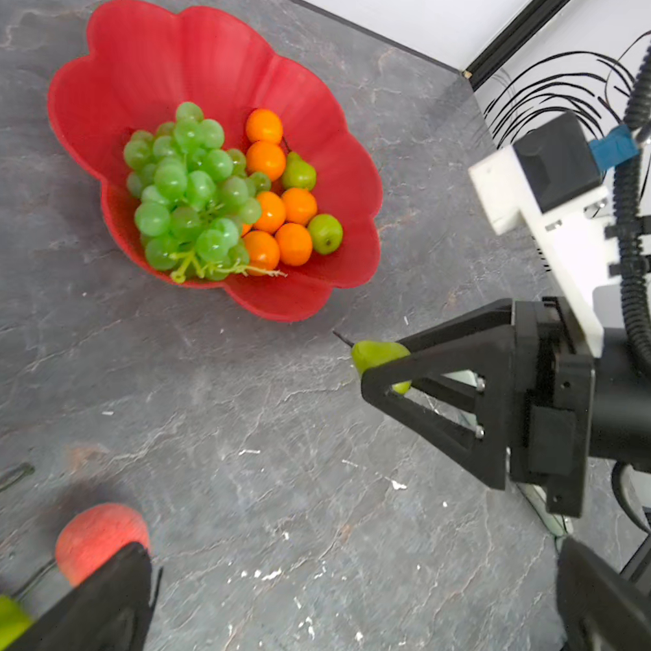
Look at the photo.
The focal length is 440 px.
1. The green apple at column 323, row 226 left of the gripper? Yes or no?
yes
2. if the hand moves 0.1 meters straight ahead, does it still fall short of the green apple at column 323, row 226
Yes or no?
yes
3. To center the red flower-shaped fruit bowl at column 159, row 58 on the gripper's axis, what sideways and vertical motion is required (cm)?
It's 14.6 centimeters left and 10.0 centimeters up.
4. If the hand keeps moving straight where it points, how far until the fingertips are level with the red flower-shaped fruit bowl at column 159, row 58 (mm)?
Looks like 320 millimeters.
